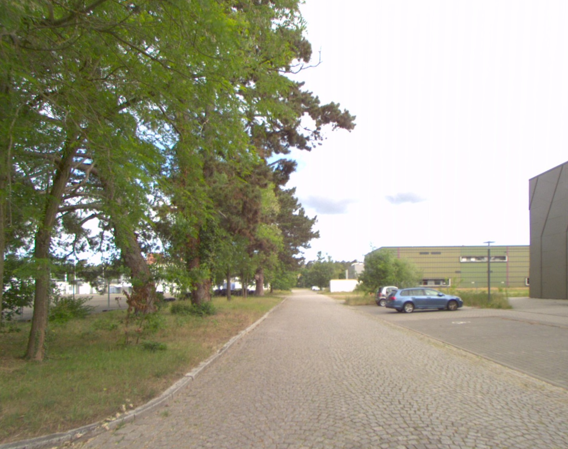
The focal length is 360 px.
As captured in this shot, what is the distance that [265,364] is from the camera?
7.62 m

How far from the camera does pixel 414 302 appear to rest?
20.3 m

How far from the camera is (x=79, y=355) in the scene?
8.14 metres

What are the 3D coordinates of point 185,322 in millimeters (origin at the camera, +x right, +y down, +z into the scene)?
(-3187, 3207, 11641)

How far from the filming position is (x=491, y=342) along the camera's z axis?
1009cm

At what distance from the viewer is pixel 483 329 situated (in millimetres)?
12847

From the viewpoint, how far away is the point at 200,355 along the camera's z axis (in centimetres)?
799

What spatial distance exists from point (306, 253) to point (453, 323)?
3114 centimetres

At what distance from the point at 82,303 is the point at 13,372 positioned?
12247 mm

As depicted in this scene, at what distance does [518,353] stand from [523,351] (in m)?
0.30

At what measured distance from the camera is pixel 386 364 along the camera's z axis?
7.27 meters

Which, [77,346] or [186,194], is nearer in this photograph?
[186,194]

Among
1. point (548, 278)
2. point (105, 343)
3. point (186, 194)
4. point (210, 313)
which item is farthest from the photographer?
point (548, 278)

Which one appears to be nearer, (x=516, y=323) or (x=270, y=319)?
(x=516, y=323)

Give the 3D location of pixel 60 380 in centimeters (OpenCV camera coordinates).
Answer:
(-362, 254, 573)

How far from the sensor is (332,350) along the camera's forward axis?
906 centimetres

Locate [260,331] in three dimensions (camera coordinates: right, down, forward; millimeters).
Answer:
(-902, 4143, 13621)

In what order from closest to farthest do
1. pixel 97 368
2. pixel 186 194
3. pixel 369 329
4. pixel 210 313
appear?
pixel 186 194, pixel 97 368, pixel 369 329, pixel 210 313

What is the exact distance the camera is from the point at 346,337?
11.3 m

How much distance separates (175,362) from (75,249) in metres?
16.1

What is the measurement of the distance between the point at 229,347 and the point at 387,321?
10.2m

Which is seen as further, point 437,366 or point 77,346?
point 77,346

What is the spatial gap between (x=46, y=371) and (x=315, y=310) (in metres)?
19.3
